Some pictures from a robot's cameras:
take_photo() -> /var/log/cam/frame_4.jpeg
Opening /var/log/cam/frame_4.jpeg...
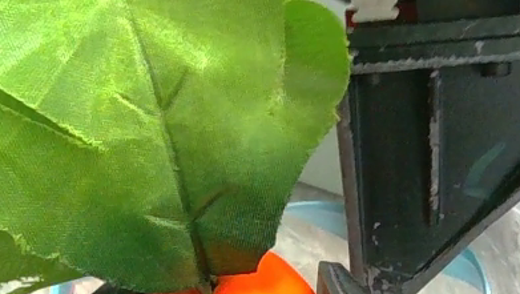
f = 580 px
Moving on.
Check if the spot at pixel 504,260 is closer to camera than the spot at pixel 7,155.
No

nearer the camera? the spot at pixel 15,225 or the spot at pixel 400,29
spot at pixel 15,225

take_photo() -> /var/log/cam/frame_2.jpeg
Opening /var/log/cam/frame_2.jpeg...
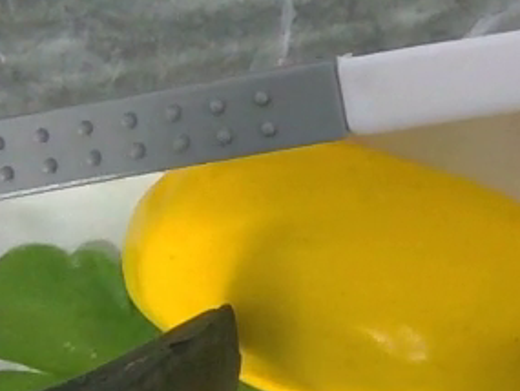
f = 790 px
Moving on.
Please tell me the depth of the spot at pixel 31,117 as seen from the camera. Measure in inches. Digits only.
4.9

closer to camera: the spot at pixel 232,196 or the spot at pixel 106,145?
spot at pixel 106,145

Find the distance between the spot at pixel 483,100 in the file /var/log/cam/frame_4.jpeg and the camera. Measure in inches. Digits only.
5.9

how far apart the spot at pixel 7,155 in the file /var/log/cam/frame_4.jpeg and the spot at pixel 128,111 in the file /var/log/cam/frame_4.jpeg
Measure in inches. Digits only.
0.8

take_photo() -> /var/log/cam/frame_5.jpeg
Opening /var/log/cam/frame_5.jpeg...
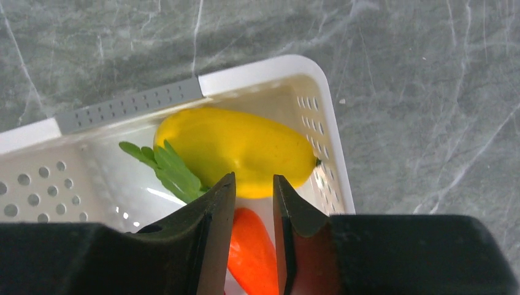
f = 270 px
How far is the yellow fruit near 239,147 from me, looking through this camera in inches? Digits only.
6.5

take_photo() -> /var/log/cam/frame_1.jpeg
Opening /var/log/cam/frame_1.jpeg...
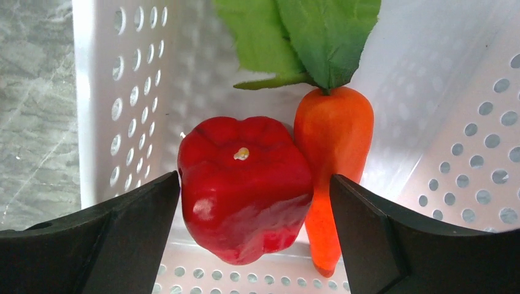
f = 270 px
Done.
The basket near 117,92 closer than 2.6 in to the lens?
No

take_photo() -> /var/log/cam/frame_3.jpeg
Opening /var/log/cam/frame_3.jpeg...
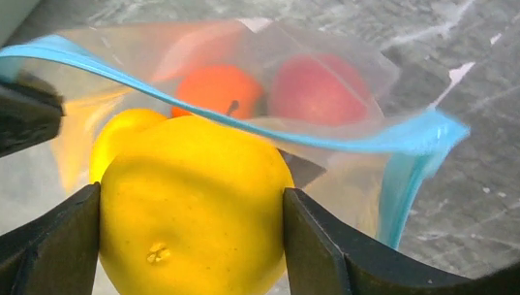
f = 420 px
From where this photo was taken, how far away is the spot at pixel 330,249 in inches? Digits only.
3.6

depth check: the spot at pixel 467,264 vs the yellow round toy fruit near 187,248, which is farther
spot at pixel 467,264

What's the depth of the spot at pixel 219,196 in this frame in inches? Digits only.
5.1

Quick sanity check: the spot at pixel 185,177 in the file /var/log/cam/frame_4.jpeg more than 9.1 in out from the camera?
No

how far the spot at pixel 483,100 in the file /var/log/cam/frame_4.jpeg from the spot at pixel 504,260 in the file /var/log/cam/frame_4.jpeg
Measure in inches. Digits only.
19.7

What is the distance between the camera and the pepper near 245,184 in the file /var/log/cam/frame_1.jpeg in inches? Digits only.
4.6

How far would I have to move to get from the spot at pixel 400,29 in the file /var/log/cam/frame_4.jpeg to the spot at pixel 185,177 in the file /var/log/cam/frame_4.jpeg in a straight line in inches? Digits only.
2.5

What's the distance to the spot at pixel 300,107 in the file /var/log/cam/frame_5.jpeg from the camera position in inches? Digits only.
8.0

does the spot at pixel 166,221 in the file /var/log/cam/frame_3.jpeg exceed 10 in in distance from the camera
No

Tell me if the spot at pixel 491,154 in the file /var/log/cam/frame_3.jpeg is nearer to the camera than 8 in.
No

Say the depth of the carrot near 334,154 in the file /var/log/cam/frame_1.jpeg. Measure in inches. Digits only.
5.7

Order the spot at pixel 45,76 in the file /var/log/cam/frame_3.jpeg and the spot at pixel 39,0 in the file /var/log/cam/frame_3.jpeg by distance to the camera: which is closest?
spot at pixel 45,76 in the file /var/log/cam/frame_3.jpeg

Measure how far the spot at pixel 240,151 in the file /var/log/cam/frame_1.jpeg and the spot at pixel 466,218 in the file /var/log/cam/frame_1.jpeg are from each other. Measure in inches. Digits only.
5.9

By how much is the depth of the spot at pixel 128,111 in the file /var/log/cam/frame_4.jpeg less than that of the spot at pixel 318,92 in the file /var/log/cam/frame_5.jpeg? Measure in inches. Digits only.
2.0

